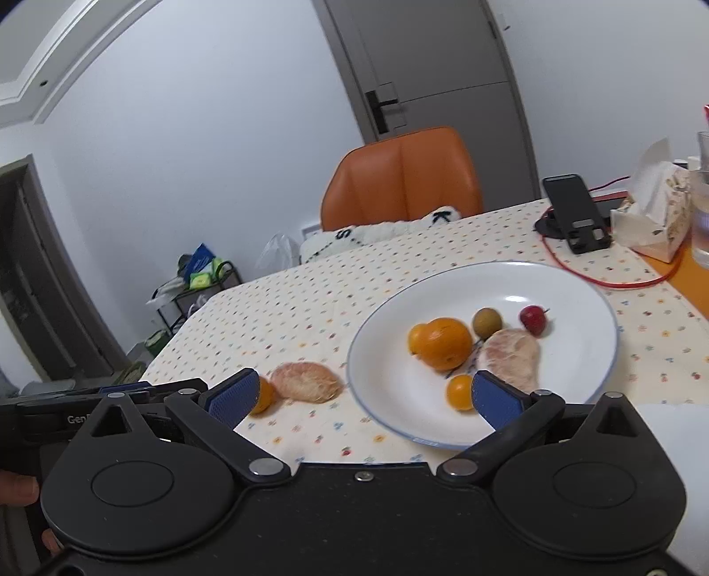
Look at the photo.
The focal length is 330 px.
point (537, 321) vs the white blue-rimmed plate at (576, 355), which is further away point (537, 321)
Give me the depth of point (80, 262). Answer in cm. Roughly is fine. 196
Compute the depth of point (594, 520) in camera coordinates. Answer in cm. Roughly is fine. 3
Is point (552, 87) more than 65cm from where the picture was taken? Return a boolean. True
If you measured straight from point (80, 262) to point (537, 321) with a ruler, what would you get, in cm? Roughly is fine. 303
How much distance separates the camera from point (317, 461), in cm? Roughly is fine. 22
